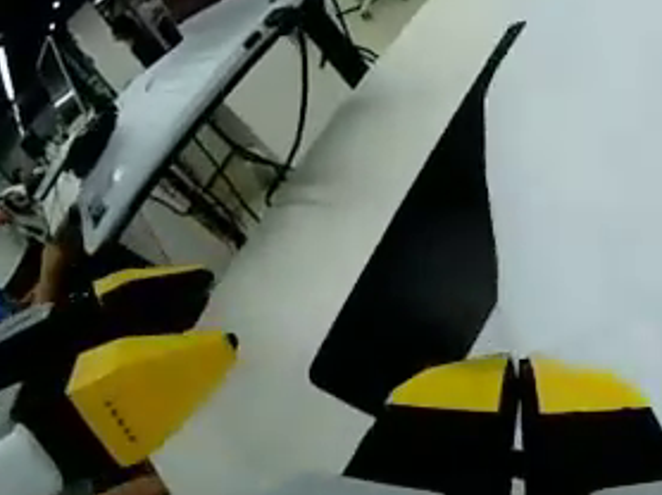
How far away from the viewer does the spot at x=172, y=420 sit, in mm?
I'd estimate 130mm.
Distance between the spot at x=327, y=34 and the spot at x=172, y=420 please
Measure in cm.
Straight line: 50.8cm.
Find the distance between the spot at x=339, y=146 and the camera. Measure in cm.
Roughly 43.9cm.
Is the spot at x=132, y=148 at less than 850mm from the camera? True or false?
true
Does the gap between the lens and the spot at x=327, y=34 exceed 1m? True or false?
false
